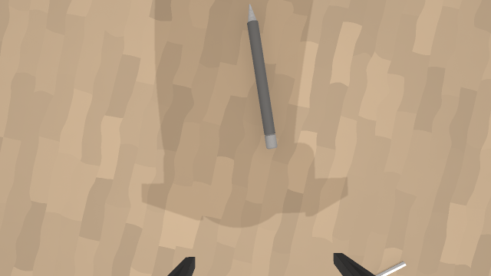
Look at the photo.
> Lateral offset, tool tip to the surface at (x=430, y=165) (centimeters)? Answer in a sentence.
It comes to 14 centimeters right.
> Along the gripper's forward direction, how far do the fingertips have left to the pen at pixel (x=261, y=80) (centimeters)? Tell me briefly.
Around 5 centimeters forward.
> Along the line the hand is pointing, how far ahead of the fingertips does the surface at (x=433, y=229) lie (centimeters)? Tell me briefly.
Looks like 6 centimeters.
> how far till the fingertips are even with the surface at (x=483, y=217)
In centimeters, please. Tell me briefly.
Still 7 centimeters.
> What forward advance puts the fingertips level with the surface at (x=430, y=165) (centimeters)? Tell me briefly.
6 centimeters from the fingertips.
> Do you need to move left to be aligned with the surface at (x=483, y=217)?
No
